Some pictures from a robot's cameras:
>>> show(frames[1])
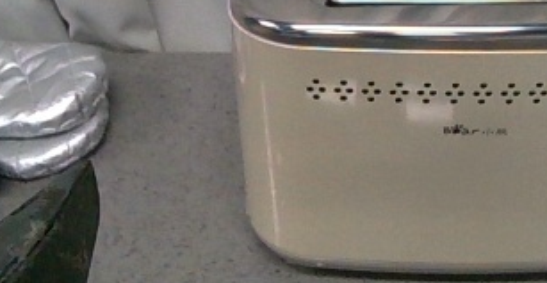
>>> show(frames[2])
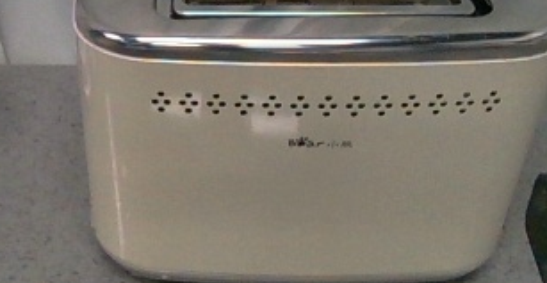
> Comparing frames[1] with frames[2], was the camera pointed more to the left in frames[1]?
yes
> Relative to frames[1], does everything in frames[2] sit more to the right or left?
left
